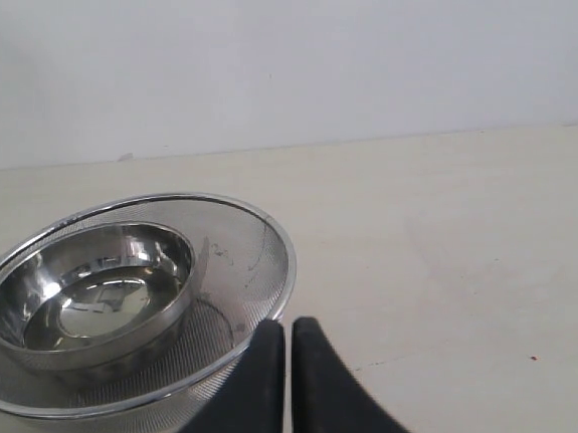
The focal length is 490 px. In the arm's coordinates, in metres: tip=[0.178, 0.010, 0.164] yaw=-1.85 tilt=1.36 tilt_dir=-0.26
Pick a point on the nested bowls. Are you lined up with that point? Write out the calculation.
Nested bowls: pixel (91, 291)
Going straight down, the gripper lands: below the image
Error right in the image ~ -0.163 m
Error up in the image ~ 0.210 m
Image right, in the arm's axes = (cos(yaw), sin(yaw)) = (cos(-1.85), sin(-1.85)) = (-0.276, -0.961)
Image up, in the arm's axes = (-sin(yaw), cos(yaw)) = (0.961, -0.276)
Move = error right * image right + error up * image up = -0.163 * (-0.276, -0.961) + 0.210 * (0.961, -0.276) = (0.247, 0.099) m
Target = tip + move = (0.178, 0.010) + (0.247, 0.099) = (0.425, 0.109) m
Length of the move = sqrt(0.247**2 + 0.099**2) = 0.266 m
Lined up (within 0.02 m)? 0.266 >= 0.02, so no
